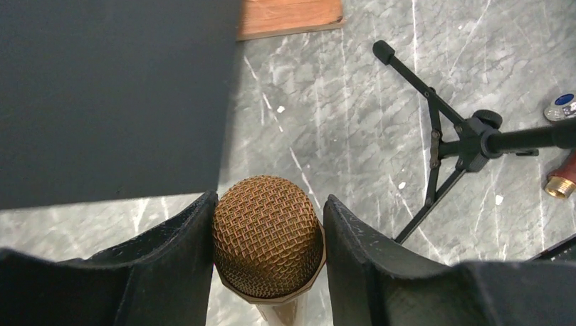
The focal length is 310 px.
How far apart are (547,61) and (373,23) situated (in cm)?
19.1

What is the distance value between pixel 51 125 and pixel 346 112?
0.776 feet

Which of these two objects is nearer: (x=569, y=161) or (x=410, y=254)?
(x=410, y=254)

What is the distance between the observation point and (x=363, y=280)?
77mm

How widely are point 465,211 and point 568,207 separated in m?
0.116

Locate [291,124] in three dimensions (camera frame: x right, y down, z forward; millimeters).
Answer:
(3, -38, 298)

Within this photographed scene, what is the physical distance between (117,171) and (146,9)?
9.2cm

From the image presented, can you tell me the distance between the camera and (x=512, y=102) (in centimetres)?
31.7

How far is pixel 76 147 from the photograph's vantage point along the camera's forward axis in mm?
141

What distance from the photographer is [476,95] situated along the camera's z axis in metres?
0.313

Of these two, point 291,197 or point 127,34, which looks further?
point 127,34

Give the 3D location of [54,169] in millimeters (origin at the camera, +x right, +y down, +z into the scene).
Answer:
(-102, 3, 133)

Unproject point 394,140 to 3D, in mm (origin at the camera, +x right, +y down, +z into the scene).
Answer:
(106, -22, 307)

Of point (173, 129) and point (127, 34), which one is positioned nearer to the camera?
point (127, 34)

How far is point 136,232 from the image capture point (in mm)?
287

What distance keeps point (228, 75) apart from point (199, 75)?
4.0 cm

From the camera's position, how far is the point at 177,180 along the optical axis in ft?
0.692

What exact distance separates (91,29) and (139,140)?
6.0 centimetres

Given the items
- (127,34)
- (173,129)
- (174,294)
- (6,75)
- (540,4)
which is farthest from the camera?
(540,4)

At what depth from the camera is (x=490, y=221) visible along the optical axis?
1.041ft

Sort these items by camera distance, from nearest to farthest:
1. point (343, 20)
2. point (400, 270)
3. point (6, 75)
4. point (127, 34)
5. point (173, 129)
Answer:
point (400, 270) → point (6, 75) → point (127, 34) → point (173, 129) → point (343, 20)

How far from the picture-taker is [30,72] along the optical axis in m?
0.121

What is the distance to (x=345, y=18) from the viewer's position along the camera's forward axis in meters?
0.300
